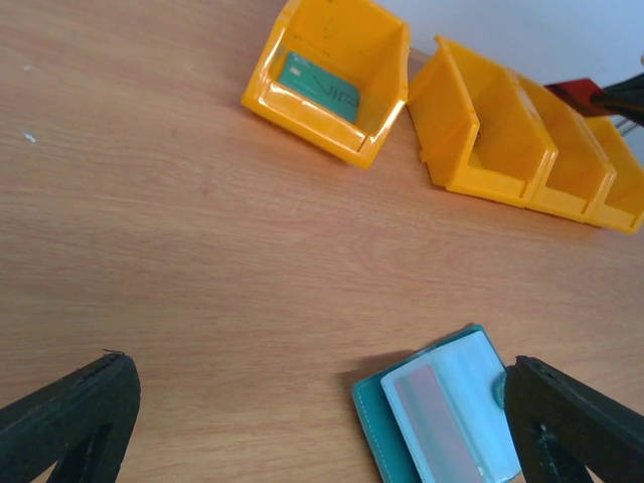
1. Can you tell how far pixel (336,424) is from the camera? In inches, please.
approx. 9.6 inches
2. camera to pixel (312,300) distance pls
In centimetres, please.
approx. 28.1 centimetres
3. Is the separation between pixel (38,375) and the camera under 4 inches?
no
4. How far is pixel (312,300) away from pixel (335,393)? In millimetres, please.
approx. 64 millimetres
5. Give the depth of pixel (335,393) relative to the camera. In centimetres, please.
approx. 25.3 centimetres
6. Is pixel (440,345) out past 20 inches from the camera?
no
